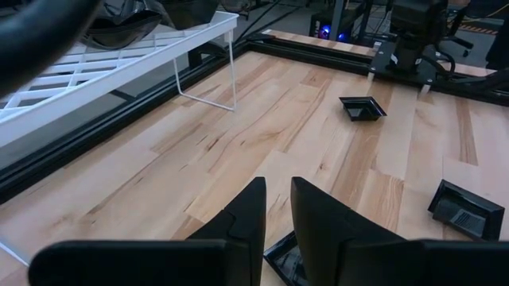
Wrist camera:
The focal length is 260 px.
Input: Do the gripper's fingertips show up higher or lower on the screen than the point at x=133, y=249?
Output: In the shot, the gripper's fingertips appear higher than the point at x=133, y=249.
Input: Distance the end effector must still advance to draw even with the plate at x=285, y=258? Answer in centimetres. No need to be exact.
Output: 10 centimetres or so.
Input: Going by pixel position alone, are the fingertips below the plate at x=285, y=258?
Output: No.
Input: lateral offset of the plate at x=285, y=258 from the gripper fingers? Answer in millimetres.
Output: Just about 17 millimetres right.
